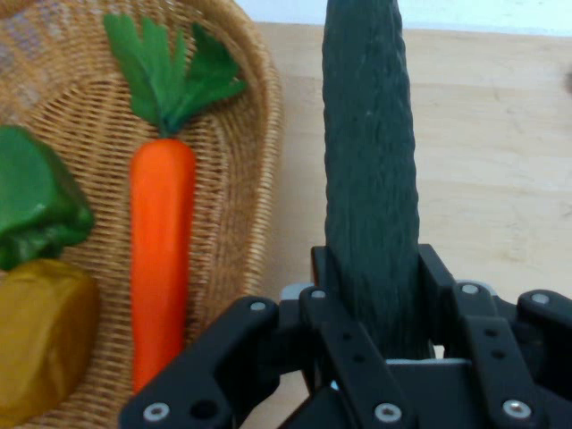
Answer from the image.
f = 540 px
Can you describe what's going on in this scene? A robotic gripper is holding a long, dark green, bumpy object that looks like a cucumber above a light wooden surface. To the left is a wicker basket with a carrot, a green pepper and a yellowish-brown lumpy item in it.
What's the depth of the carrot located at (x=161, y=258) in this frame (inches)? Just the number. 12.2
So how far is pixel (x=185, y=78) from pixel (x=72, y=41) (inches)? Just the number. 3.9
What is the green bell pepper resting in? A woven basket.
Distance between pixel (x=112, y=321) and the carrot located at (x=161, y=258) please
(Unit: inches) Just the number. 2.2
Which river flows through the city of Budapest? The Danube flows through Budapest.
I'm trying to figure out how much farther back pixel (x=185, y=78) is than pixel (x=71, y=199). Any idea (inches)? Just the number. 1.9
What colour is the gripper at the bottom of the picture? The gripper is black with silver-coloured screws.
